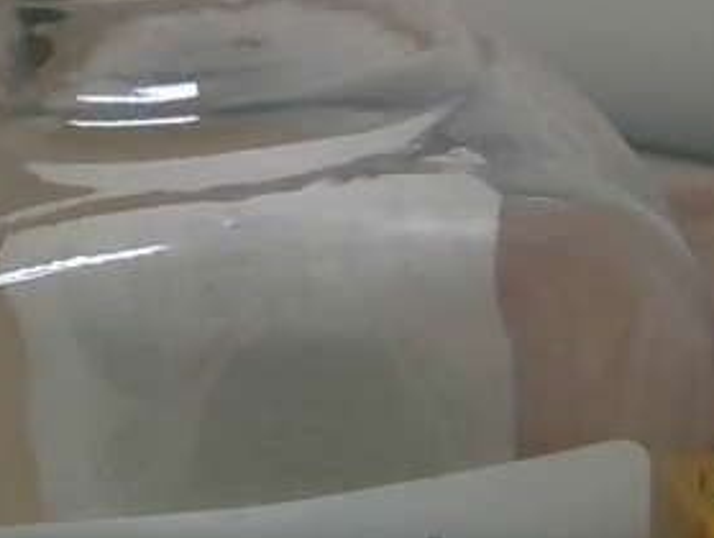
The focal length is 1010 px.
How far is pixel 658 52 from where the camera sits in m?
0.663

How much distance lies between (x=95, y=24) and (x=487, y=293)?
30 millimetres

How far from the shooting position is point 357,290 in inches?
2.36

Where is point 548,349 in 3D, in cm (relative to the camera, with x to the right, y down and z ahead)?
(1.2, 0.5, 6.3)

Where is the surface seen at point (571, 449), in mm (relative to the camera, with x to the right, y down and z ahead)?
(13, 11, 66)

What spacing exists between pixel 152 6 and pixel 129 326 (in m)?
0.020

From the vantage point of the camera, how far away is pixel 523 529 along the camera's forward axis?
0.065 metres

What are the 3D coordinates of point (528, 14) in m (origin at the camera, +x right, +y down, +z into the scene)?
(0.117, -0.174, 0.679)

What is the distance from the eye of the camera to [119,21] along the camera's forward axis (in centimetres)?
6.3

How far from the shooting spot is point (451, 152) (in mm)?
64

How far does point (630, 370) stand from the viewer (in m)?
0.067

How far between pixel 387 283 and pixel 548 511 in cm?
1.8

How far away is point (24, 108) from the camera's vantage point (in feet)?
0.220

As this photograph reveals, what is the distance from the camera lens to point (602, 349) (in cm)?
6.5

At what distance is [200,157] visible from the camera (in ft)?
0.205
